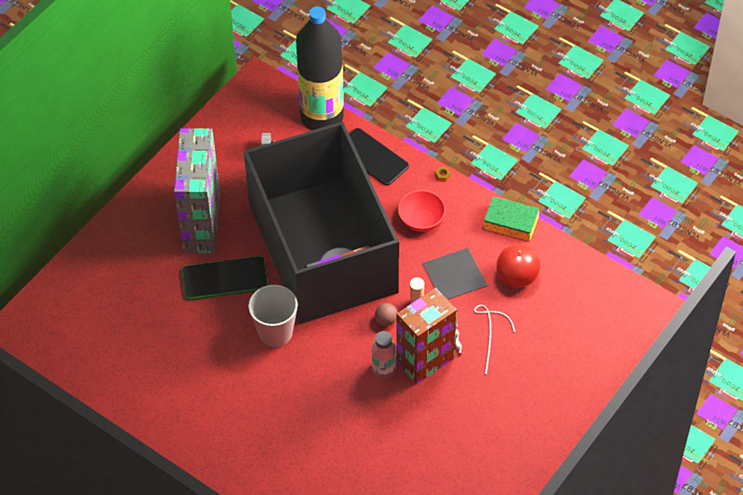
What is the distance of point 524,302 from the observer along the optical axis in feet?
12.007

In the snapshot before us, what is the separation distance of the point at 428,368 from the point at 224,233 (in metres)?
0.508

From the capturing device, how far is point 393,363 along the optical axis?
11.616ft

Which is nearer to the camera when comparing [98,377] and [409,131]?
[98,377]

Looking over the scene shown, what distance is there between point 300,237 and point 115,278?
0.363 meters

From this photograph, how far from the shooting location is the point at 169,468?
313.5cm

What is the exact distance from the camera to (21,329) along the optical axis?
3.633m

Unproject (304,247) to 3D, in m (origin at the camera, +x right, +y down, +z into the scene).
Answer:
(-0.129, -0.001, 3.732)

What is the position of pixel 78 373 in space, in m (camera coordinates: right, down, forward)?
(-0.541, 0.234, 3.577)

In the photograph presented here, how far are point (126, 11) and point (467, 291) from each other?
0.830m

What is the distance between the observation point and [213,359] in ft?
11.787

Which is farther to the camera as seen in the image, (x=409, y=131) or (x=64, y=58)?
(x=409, y=131)

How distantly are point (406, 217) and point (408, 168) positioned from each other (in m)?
0.125

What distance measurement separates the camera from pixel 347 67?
4.955 meters

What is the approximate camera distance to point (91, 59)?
3603 mm

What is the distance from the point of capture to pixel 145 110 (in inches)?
152.43

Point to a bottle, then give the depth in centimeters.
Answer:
(383, 355), 350.3 centimeters

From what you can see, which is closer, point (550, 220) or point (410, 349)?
point (410, 349)
